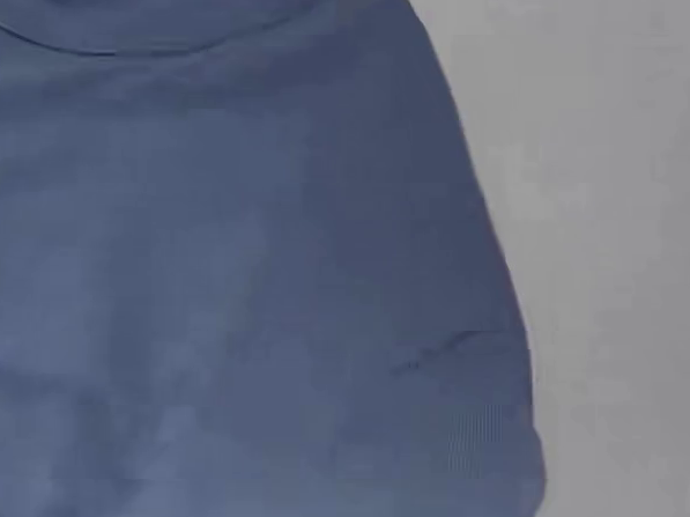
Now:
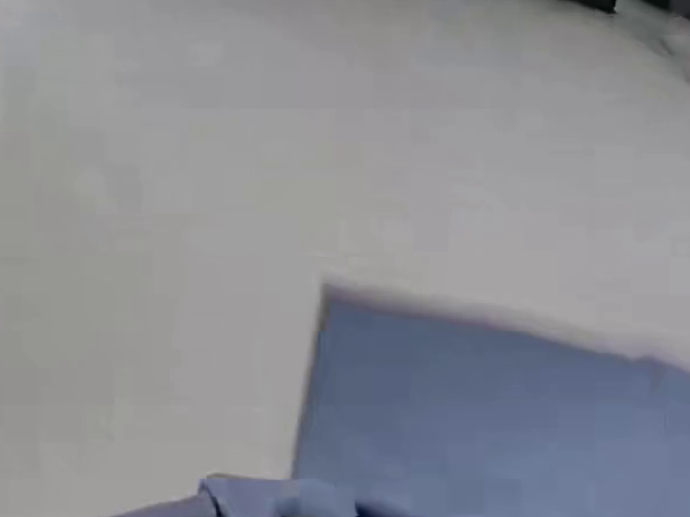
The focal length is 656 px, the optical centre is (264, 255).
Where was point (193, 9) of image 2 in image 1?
out of view
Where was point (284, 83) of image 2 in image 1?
out of view
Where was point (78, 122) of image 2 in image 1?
out of view
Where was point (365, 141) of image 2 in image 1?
out of view
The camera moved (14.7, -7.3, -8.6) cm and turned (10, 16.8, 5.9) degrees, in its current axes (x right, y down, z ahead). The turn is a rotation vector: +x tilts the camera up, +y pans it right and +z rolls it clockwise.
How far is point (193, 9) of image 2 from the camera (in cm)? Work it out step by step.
Match in image 1: out of view, so can't triangulate
Depth ≈ 77.4 cm
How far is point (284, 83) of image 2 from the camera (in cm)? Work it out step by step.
Match in image 1: out of view, so can't triangulate
Depth ≈ 61.1 cm
